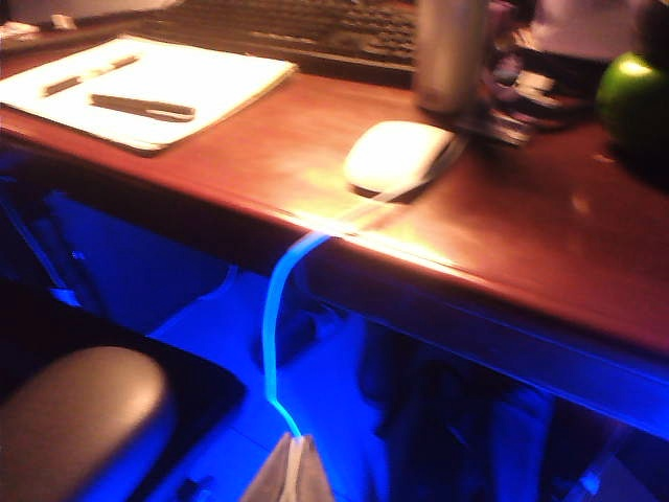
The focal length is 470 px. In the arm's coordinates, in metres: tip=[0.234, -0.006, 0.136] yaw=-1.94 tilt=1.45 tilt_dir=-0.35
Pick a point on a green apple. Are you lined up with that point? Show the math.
Green apple: at (632, 94)
Spot straight below the gripper: below the picture
Gap right in the picture ≈ 0.214 m
Gap up in the picture ≈ 0.300 m
Picture right, in the arm's axes = (cos(yaw), sin(yaw)) = (cos(-1.94), sin(-1.94)) = (-0.361, -0.933)
Picture up, in the arm's axes = (-sin(yaw), cos(yaw)) = (0.933, -0.361)
Move = gap right × picture right + gap up × picture up = 0.214 × (-0.361, -0.933) + 0.300 × (0.933, -0.361) = (0.203, -0.308) m
New position = tip + move = (0.234, -0.006) + (0.203, -0.308) = (0.437, -0.314) m
Distance to move = √(0.203² + (-0.308)²) = 0.369 m
Lined up (within 0.02 m)? 0.369 ≥ 0.02, so no
